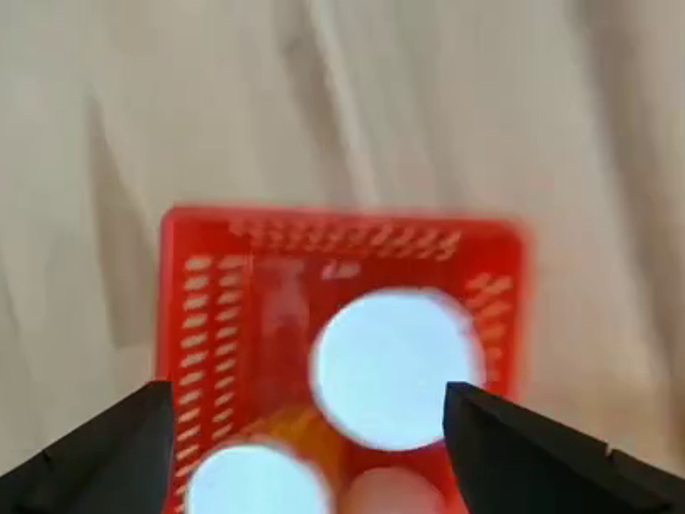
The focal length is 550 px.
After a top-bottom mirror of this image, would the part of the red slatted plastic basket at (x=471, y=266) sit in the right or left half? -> Right
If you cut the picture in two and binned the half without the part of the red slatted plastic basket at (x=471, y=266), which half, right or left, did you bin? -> Left
